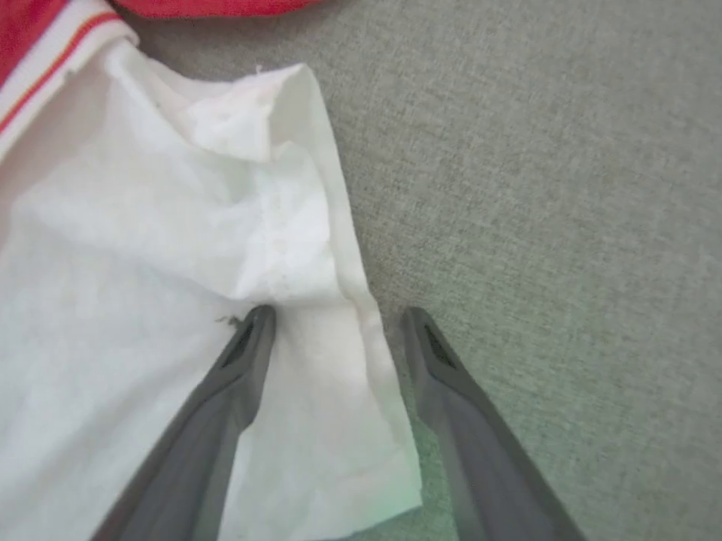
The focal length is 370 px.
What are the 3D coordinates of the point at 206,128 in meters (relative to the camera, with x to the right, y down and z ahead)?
(-0.035, -0.032, 0.082)

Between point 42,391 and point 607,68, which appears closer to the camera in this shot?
point 42,391

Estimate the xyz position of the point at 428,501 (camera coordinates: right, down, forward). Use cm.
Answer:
(1.7, 5.9, 9.6)

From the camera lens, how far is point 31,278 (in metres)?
0.09

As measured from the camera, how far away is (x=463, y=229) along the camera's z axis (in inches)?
4.09

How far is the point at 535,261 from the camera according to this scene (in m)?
0.11

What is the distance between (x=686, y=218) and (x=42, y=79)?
176mm

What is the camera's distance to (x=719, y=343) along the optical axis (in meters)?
0.11

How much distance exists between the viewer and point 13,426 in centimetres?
8.5

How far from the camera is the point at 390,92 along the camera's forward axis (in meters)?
0.11

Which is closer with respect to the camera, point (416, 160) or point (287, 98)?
point (287, 98)

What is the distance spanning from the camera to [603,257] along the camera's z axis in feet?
0.36

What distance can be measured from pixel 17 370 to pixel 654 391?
6.64 inches

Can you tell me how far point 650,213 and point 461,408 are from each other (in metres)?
0.09

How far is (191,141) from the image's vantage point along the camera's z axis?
83mm

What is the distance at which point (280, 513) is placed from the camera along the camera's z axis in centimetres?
8.8

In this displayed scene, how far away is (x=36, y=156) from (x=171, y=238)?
3.8 centimetres

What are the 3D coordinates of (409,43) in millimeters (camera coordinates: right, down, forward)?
(14, -67, 109)

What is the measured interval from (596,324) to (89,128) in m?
0.14

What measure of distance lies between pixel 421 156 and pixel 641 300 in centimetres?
7.5

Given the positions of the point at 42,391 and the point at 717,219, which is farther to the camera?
the point at 717,219
